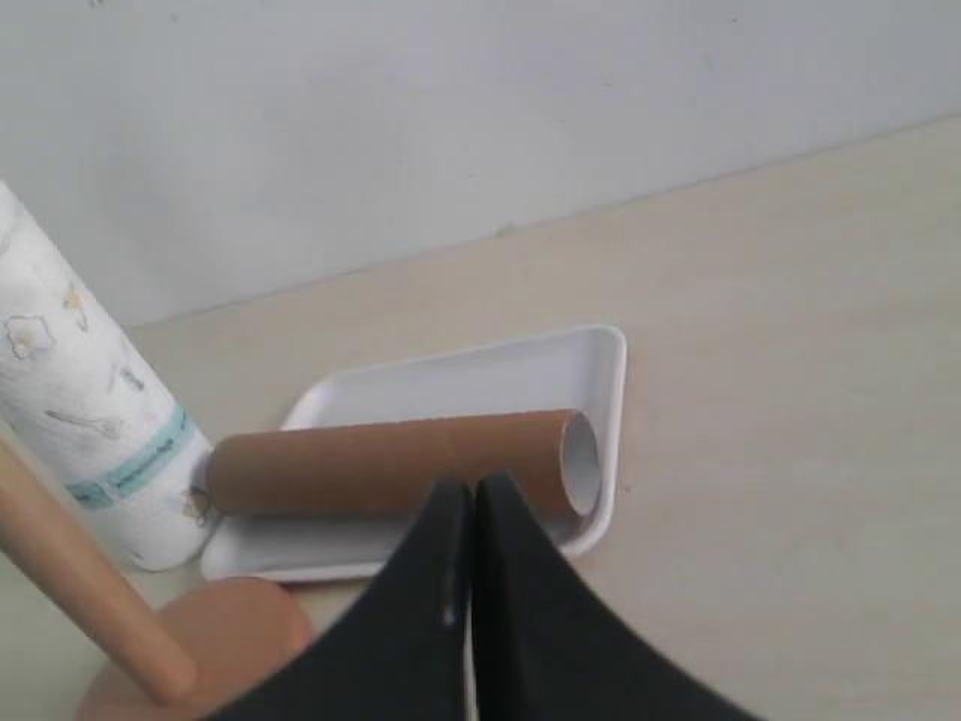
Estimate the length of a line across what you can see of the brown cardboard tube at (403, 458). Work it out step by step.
True size ≈ 5.0 cm
Opposite edges: (403, 422), (403, 514)
Size in the image = 514 - 422 = 92 px
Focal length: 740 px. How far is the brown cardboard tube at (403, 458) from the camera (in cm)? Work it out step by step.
Depth = focal length × true size / size in the image = 740 × 5.0 / 92 = 40.2 cm
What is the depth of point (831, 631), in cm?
29.0
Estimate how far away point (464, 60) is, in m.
0.643
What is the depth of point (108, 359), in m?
0.452
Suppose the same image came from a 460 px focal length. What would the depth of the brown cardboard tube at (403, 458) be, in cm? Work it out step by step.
Depth = focal length × true size / size in the image = 460 × 5.0 / 92 = 25.0 cm
